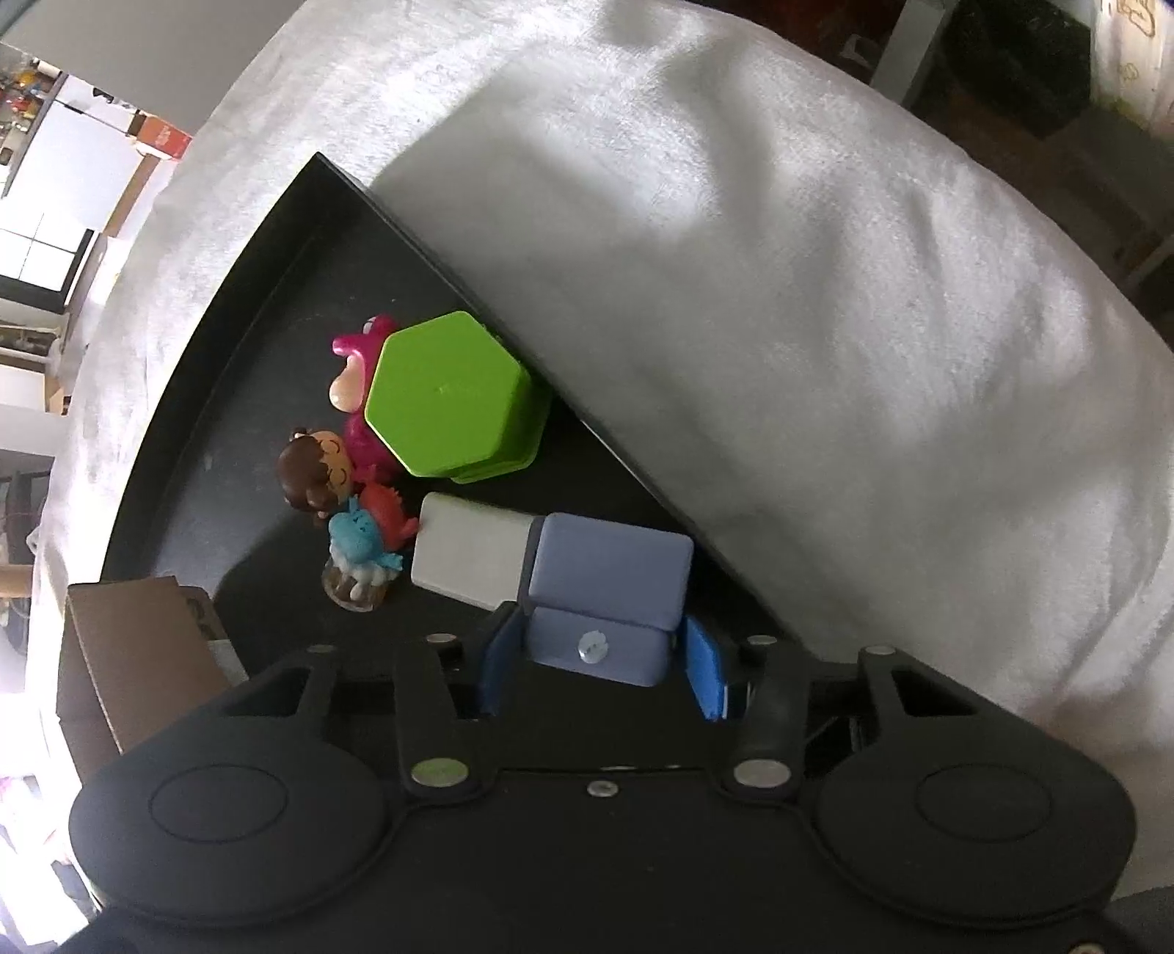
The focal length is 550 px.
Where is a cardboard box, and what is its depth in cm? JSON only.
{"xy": [144, 630], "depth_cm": 19.1}
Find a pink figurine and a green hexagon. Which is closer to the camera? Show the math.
Pink figurine: pixel (376, 465), depth ≈ 19.7 cm
Green hexagon: pixel (454, 405), depth ≈ 15.5 cm
Comparison: 15.5 < 19.7
Answer: green hexagon
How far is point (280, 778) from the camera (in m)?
0.05
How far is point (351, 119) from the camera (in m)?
0.27
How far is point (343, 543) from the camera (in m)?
0.19
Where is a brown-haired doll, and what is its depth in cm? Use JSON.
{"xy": [312, 465], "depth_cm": 19.3}
